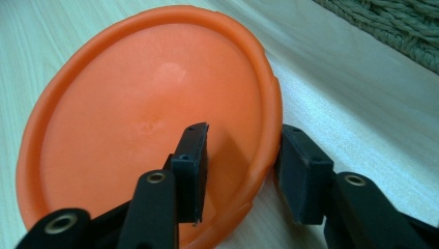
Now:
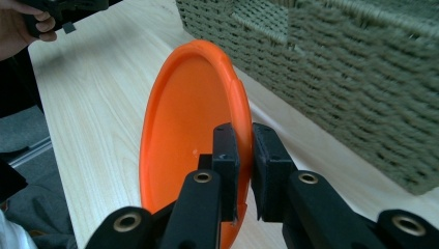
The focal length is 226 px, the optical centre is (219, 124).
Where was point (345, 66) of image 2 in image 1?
out of view
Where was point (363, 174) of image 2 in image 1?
[428, 97]
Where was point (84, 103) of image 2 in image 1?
[15, 25]
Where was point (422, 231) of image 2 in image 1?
on the gripper
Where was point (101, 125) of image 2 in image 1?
[33, 52]
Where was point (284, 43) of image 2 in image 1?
out of view
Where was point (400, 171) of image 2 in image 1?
out of view
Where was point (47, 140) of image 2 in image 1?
hidden
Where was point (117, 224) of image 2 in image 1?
on the gripper
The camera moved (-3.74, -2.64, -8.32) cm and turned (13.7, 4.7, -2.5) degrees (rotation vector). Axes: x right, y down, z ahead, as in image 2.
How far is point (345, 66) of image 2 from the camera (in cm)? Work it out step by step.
Match in image 1: out of view, so can't triangulate
Estimated depth ~ 16.7 cm
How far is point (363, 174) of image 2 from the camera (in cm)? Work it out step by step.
Match in image 1: (428, 97)
Lens distortion: small
With the camera's turn undone = (428, 97) rotated by (-13.7, -4.7, 2.5) degrees = (397, 160)
Parallax in x = 397 - 363 = 34 px
Pixels from centre = 397 - 219 = 178 px
Depth = (focal length * move right - pixels from centre * move ahead) / parallax = (226 * (-3.74) - 178 * (-8.32)) / 34 = (-845.24 - (-1480.96)) / 34 = 635.72 / 34 = 18.7 cm
